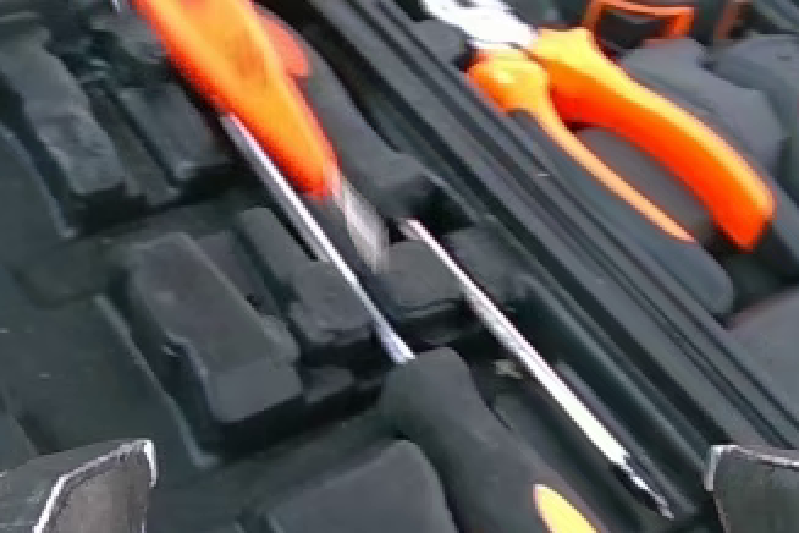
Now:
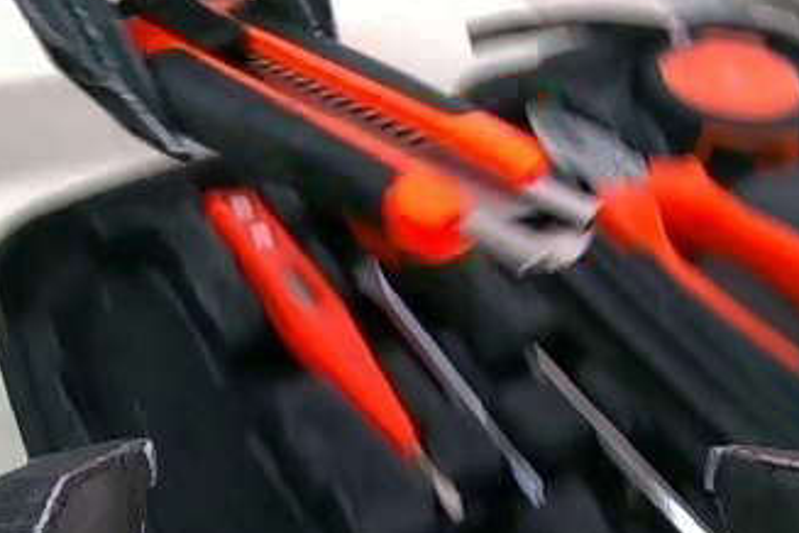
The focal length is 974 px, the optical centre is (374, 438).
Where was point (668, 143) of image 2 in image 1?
[556, 8]
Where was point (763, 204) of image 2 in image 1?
[649, 75]
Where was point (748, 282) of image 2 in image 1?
[632, 156]
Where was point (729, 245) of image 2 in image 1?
[614, 117]
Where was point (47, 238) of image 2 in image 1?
out of view
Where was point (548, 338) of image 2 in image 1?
[424, 203]
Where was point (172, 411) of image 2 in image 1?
[12, 269]
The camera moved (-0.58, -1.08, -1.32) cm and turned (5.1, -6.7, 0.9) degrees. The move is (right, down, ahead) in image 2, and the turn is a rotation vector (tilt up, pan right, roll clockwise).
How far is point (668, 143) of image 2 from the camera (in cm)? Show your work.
In image 1: (556, 8)
Lens distortion: small
Without the rotation = (556, 8) rotated by (-5.1, 6.7, -0.9) degrees = (662, 94)
Disparity in y = 94 − 143 = -49 px
Pixels from centre = 94 − 438 = -344 px
Depth = (focal length × move down − pixels from centre × move ahead) / disparity = (974 × (-1.08) − (-344) × (-1.32)) / (-49) = (-1051.92 − 454.08) / (-49) = -1506 / (-49) = 30.7 cm
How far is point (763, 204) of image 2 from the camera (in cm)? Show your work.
In image 1: (649, 75)
Lens distortion: small
Without the rotation = (649, 75) rotated by (-5.1, 6.7, -0.9) degrees = (761, 153)
Disparity in y = 153 − 204 = -51 px
Pixels from centre = 153 − 438 = -285 px
Depth = (focal length × move down − pixels from centre × move ahead) / disparity = (974 × (-1.08) − (-285) × (-1.32)) / (-51) = (-1051.92 − 376.2) / (-51) = -1428.12 / (-51) = 28.0 cm
